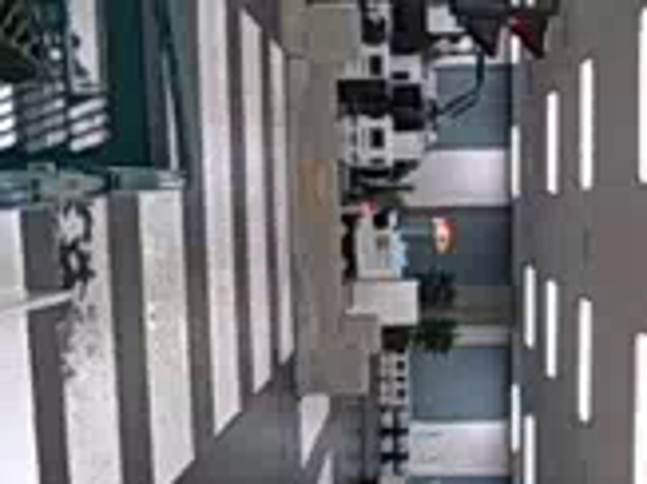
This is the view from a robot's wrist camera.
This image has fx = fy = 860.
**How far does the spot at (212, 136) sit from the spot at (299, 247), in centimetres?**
Around 268.8 centimetres.

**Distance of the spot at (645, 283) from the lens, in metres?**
It's 6.392 metres away.

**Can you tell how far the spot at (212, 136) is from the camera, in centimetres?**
I'd estimate 426.9 centimetres.

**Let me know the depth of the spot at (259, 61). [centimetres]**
The spot at (259, 61) sits about 554.7 centimetres away.

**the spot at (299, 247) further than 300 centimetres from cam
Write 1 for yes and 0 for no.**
1

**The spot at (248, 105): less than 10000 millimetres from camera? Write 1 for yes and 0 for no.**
1

